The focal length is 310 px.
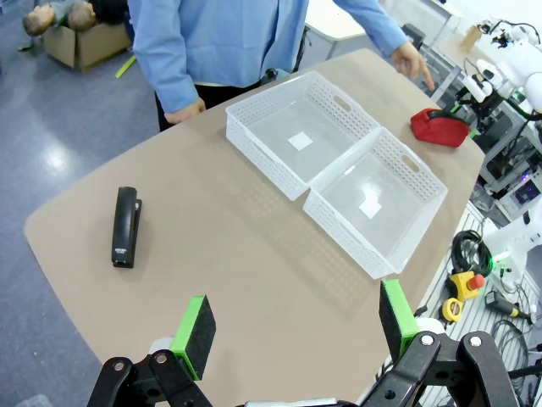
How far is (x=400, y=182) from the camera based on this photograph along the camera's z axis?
690 mm

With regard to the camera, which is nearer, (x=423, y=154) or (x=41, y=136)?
(x=423, y=154)

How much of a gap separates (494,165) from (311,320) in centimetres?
244.8

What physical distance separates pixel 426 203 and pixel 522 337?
2.160ft

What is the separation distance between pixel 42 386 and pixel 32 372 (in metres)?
0.07

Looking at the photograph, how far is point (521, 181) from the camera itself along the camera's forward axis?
76.92 inches

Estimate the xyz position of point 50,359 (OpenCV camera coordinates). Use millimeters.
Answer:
(-934, 635, 939)

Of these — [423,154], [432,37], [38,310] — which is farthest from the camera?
[432,37]

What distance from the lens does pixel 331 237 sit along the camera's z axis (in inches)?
22.07

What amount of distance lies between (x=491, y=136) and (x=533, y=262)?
1.16 m

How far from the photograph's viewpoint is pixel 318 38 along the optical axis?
44.70 inches

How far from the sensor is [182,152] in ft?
1.85

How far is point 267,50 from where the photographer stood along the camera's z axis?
0.70 metres

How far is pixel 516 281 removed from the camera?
78.0 centimetres

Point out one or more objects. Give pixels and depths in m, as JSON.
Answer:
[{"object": "red pouch", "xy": [440, 127], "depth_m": 0.771}, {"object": "black stapler", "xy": [125, 226], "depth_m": 0.413}, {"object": "emergency stop button", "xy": [463, 285], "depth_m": 0.698}]

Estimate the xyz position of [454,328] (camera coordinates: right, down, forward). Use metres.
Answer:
(0.493, 0.325, 0.685)

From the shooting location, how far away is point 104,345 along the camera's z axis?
36.6cm

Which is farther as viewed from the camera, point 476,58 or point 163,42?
point 476,58
